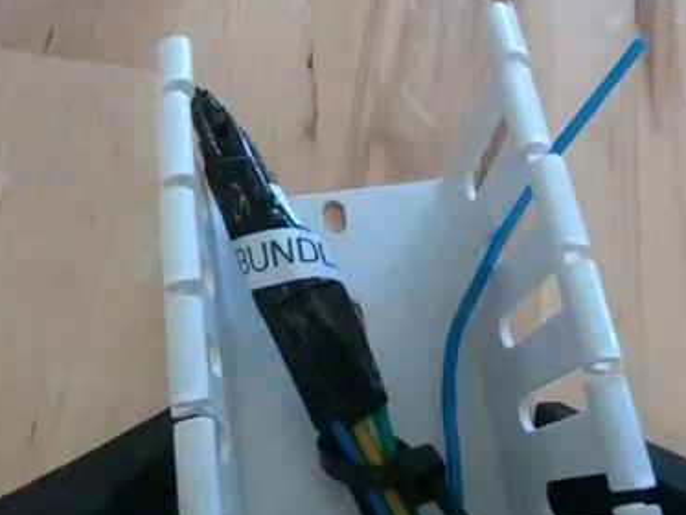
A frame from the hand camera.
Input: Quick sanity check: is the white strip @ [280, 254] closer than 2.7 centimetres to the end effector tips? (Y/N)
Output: N
